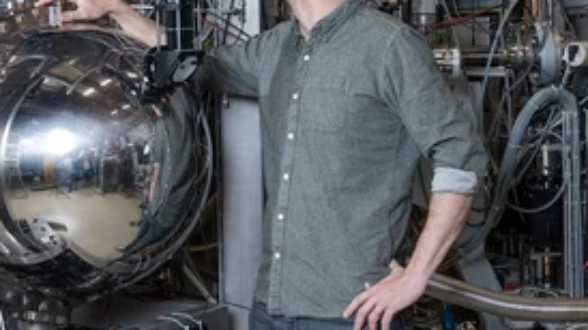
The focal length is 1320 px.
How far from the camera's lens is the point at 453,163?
2026 mm

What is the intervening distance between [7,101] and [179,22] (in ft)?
1.11

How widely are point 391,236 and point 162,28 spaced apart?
1.86ft

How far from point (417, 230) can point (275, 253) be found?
1.28 m

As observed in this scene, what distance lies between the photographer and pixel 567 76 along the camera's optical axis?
11.0ft

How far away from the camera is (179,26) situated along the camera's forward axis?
2240 mm

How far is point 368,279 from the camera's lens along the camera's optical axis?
82.2 inches

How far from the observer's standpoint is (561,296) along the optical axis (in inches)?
115

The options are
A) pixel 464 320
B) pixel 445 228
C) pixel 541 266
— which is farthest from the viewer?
pixel 464 320

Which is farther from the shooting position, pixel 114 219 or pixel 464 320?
pixel 464 320

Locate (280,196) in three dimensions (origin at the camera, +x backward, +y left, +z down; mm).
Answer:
(-2165, 23, 51)

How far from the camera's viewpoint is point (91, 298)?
2489mm

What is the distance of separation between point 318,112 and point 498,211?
1298mm

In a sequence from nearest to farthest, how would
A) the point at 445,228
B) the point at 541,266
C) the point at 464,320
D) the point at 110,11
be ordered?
the point at 445,228 → the point at 110,11 → the point at 541,266 → the point at 464,320

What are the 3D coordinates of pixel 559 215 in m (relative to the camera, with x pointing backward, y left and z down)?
(-3.33, -0.65, 0.12)

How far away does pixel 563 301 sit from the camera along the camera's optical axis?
261 cm

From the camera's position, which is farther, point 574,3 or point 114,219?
point 574,3

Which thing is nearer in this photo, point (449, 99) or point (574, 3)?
point (449, 99)

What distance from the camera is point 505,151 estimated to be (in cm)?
347

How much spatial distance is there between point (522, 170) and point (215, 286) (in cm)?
97

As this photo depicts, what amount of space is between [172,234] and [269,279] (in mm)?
316

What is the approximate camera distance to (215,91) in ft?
8.34

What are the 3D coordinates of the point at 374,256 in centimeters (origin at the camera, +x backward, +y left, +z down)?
(-210, -13, 14)
